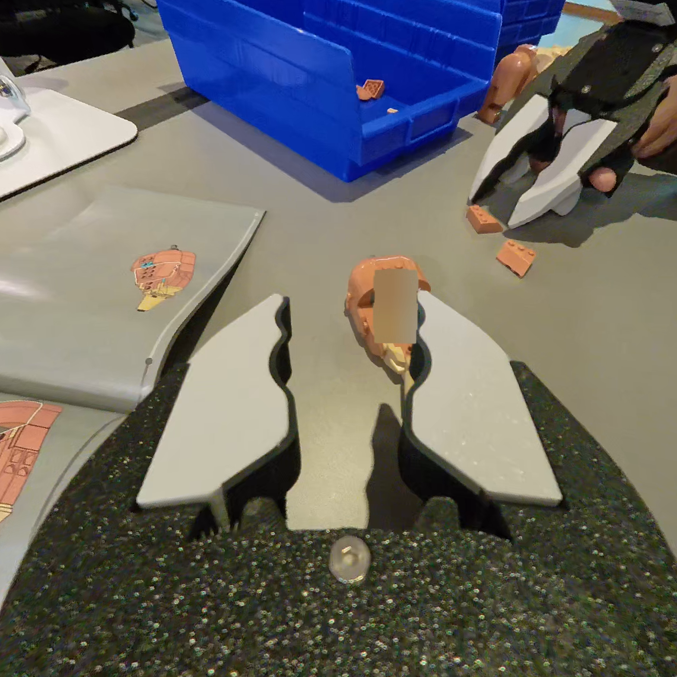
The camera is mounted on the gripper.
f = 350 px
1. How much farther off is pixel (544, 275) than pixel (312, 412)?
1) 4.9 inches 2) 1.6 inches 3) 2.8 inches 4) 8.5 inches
3) 2.8 inches
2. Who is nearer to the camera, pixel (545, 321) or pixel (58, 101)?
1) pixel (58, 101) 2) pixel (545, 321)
2) pixel (545, 321)
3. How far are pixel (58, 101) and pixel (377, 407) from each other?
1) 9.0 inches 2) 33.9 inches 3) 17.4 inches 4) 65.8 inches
3) 17.4 inches
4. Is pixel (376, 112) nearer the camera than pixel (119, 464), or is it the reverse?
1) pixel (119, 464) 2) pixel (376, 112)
1) pixel (119, 464)
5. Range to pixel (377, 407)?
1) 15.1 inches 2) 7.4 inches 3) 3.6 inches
2) 7.4 inches
